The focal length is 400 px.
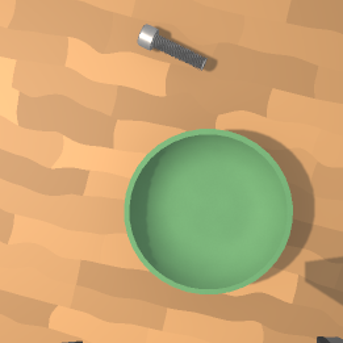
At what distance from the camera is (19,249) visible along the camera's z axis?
0.254m

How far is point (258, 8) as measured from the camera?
0.226 meters

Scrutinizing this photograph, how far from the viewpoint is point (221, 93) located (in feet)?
0.763

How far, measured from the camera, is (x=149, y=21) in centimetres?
23.2

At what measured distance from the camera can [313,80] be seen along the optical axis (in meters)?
0.227

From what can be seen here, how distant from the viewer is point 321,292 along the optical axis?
0.239 m

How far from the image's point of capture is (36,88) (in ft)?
0.796
